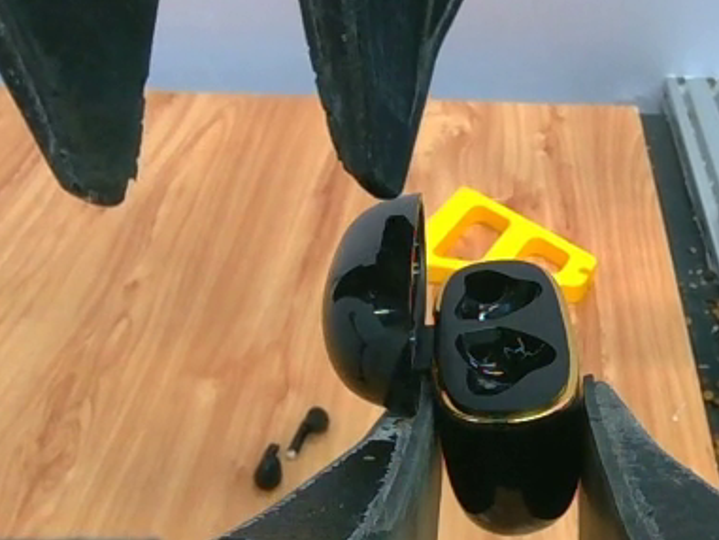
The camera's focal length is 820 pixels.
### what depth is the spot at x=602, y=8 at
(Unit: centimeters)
Estimated at 72.6 cm.

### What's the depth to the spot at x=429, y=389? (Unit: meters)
Roughly 0.124 m.

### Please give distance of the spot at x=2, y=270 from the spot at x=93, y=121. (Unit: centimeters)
approx 49.1 cm

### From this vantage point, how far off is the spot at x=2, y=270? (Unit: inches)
Looks like 23.9 in.

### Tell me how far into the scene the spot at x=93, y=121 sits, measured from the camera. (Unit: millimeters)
Maybe 155 mm.

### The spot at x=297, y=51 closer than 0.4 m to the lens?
no

